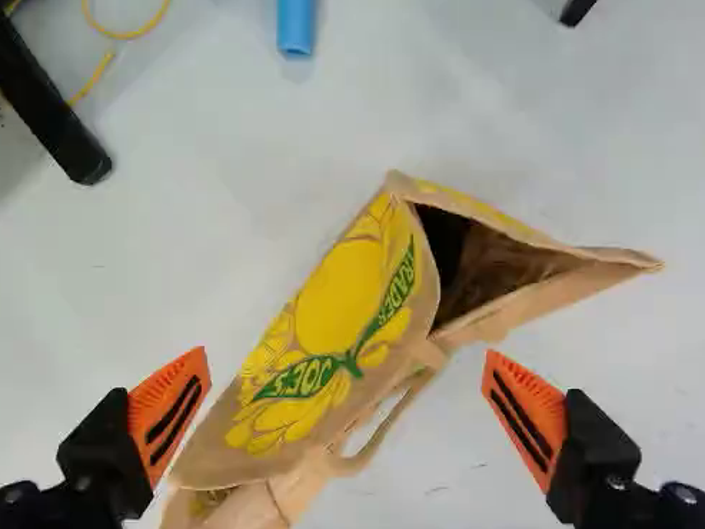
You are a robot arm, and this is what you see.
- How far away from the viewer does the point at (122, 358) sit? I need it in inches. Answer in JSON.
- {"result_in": 23.8}
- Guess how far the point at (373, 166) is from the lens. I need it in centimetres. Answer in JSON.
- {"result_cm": 58.9}
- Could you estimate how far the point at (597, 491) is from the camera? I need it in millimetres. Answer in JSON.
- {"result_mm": 98}
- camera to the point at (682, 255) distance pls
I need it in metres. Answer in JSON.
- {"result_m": 0.591}
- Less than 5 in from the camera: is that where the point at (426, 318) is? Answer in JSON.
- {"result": false}
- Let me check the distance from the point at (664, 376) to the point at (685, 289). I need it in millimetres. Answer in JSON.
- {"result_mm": 160}
